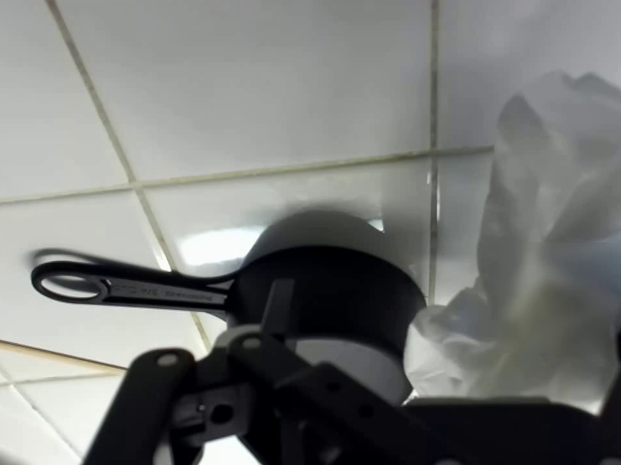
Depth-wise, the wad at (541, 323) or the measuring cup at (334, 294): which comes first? The wad
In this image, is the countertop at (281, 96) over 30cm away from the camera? No
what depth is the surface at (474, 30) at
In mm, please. 142mm
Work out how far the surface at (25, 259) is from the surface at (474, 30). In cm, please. 19.4cm
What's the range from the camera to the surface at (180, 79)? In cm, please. 15.5cm
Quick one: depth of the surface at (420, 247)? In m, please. 0.197m
